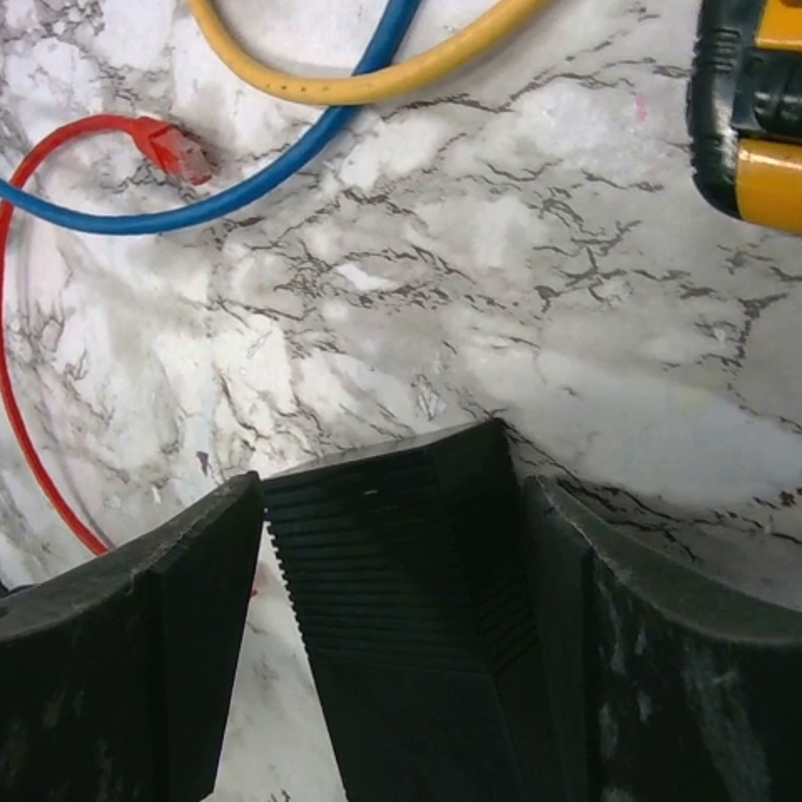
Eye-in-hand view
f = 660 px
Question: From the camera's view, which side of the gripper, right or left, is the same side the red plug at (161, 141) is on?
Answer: left

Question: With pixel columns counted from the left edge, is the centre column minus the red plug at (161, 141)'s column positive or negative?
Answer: positive

